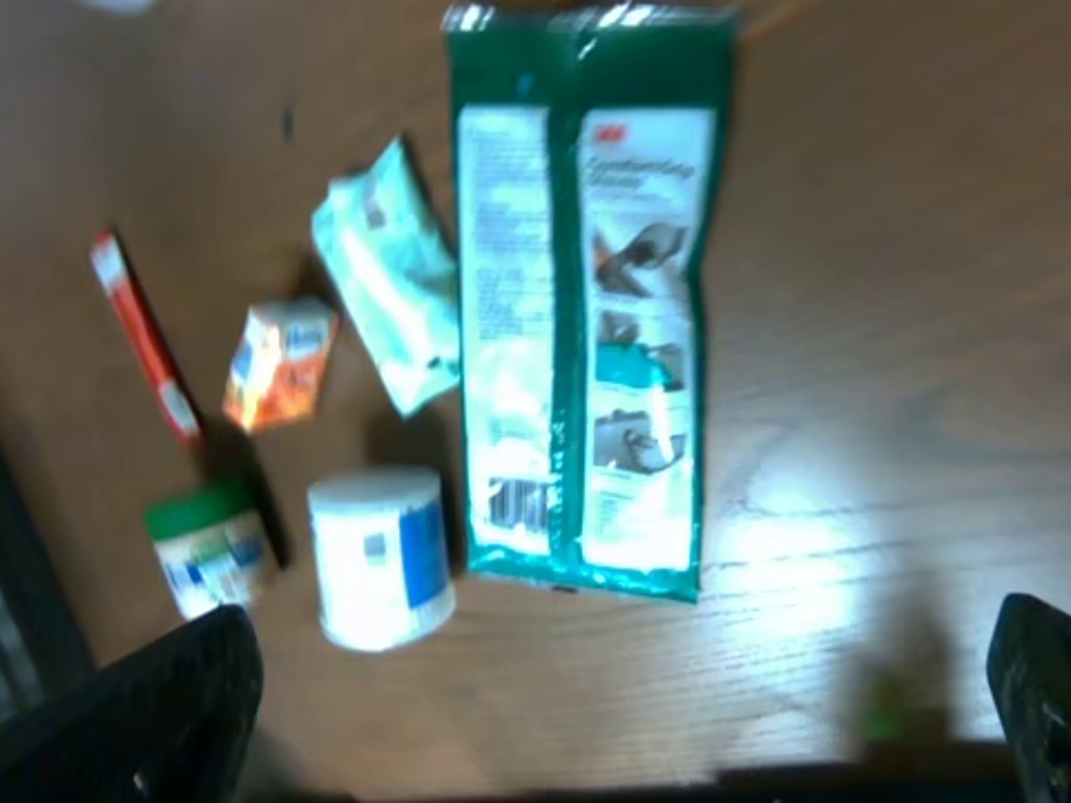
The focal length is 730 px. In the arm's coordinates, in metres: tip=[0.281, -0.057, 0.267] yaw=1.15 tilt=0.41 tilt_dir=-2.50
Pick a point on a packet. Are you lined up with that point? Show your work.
Packet: at (590, 88)
Spot straight below the gripper: (823, 347)
Gap right in the image ≈ -0.115 m
Gap up in the image ≈ 0.122 m
Image right, in the arm's axes = (cos(yaw), sin(yaw)) = (cos(1.15), sin(1.15)) = (0.408, 0.913)
Image up, in the arm's axes = (-sin(yaw), cos(yaw)) = (-0.913, 0.408)
Move = gap right × image right + gap up × image up = -0.115 × (0.408, 0.913) + 0.122 × (-0.913, 0.408) = (-0.158, -0.055) m
New position = tip + move = (0.281, -0.057) + (-0.158, -0.055) = (0.123, -0.112) m
Distance to move = √((-0.158)² + (-0.055)²) = 0.167 m
Lined up (within 0.02 m)? 0.167 ≥ 0.02, so no
